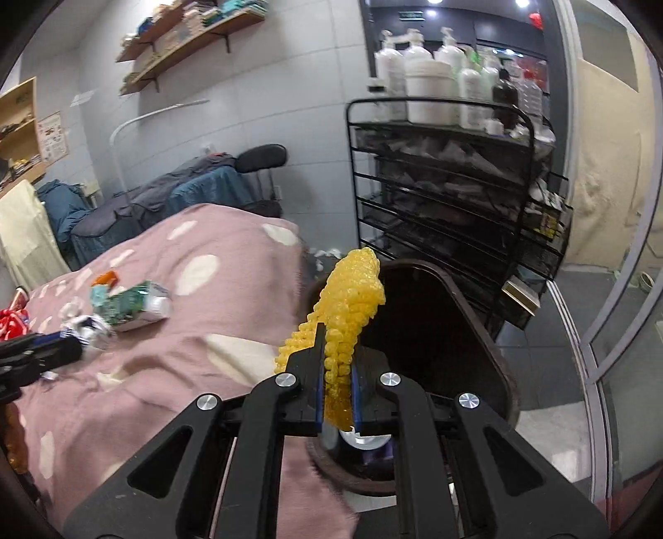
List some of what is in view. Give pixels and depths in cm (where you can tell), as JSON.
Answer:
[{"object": "yellow foam fruit net", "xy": [349, 307]}, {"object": "open dark trash bin", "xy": [477, 332], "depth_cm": 25.4}]

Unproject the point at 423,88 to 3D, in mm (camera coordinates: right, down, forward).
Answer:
(185, -380, 421)

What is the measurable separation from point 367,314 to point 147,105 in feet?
7.09

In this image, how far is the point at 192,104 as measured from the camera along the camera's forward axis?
2.987 feet

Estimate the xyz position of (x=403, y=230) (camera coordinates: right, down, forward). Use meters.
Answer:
(0.184, -0.103, 0.678)

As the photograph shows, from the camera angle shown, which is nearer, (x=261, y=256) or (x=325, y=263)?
(x=261, y=256)

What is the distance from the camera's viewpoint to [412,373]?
47.2cm

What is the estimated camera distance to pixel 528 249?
0.40m

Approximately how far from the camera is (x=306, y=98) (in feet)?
3.42

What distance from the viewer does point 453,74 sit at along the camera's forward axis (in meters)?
0.39

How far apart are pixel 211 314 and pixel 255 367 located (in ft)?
0.28

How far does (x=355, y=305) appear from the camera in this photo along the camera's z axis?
9.6 centimetres

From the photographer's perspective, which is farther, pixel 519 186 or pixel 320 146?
pixel 320 146

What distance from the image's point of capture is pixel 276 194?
1.41 m

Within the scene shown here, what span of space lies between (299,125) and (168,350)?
48.92 inches

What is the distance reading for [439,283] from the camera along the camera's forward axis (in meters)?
0.34

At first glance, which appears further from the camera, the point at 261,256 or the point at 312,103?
the point at 312,103

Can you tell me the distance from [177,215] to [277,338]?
40.7 centimetres
